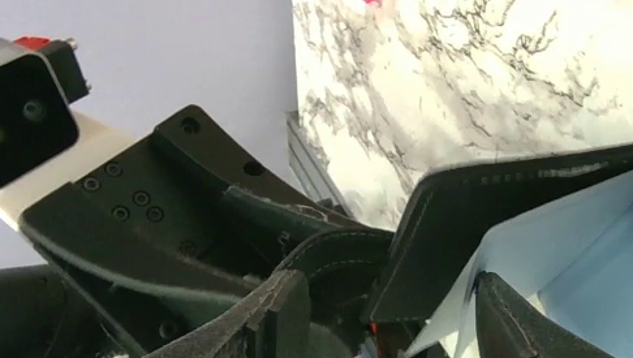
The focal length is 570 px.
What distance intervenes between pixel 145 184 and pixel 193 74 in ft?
1.407

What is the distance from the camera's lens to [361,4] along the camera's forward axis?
0.386 metres

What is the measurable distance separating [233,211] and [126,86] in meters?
0.446

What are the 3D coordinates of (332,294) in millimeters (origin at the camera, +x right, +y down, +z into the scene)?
(6, 38, 183)

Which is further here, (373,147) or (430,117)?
(373,147)

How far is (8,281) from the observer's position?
0.871 ft

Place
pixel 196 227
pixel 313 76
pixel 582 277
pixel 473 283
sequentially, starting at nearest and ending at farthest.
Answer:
pixel 473 283 < pixel 582 277 < pixel 196 227 < pixel 313 76

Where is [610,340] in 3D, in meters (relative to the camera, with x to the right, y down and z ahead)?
(0.100, 0.055, 0.177)

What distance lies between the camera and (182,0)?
1.966 ft

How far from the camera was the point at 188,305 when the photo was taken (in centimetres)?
18.9

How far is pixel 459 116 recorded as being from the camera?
10.86 inches

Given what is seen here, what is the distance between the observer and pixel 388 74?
1.179 ft

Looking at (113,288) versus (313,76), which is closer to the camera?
(113,288)

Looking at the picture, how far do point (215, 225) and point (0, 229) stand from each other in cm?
52.3

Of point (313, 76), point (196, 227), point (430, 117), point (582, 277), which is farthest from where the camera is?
point (313, 76)

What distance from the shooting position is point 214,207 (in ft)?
0.756

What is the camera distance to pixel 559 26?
192 mm

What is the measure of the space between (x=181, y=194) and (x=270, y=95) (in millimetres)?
448

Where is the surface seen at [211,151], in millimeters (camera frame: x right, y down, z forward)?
(-39, -10, 229)

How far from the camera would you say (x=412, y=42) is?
0.316 m

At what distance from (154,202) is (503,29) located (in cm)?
15.4

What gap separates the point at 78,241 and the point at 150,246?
0.075 feet

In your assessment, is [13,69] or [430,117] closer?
[13,69]
